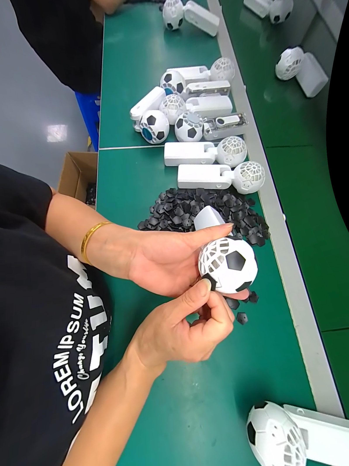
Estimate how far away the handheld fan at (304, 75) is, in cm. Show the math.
Endpoints: (280, 56), (325, 85)
Physical size ≈ 14.5 cm
Size in pixels = √((325 - 280)² + (85 - 56)²) = 54 px
Focal length ≈ 170 px
Distance from the camera = focal length · physical size / size in pixels = 170 · 14.5 / 54 = 45.6 cm
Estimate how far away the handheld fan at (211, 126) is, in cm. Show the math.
Endpoints: (175, 125), (247, 125)
Physical size ≈ 16.1 cm
Size in pixels = 247 - 175 = 72 px
Distance from the camera = focal length · physical size / size in pixels = 170 · 16.1 / 72 = 38.0 cm
